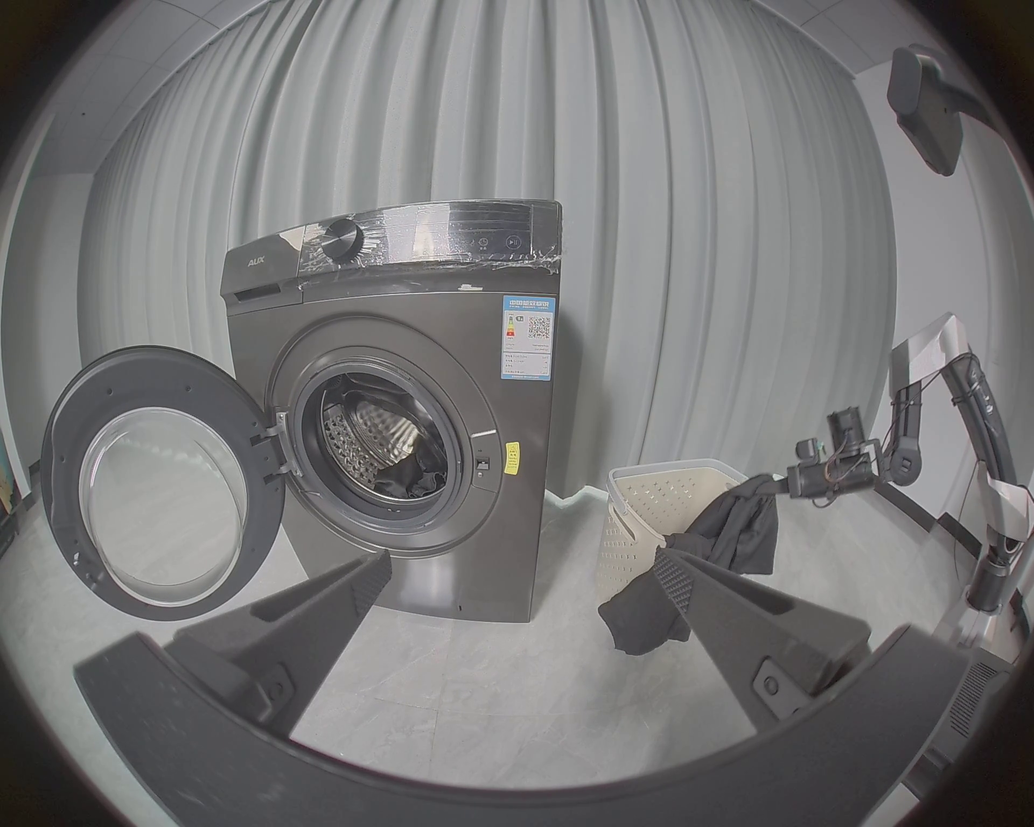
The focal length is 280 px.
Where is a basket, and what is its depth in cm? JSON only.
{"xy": [655, 500], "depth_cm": 70.4}
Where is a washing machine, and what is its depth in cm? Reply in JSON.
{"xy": [382, 414], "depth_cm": 73.3}
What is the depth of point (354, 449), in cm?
61.8
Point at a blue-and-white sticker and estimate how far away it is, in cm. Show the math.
Location: (525, 314)
Opposite edges: (526, 380), (529, 297)
Span in pixels = sqrt((529 - 526)^2 + (380 - 297)^2) = 83 px
Physical span ≈ 11.0 cm
Depth = focal length * physical span / span in pixels = 280 * 11.0 / 83 = 37.1 cm
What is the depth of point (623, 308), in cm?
90.0
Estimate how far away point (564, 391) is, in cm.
94.9
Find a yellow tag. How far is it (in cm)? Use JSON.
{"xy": [511, 446], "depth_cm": 41.7}
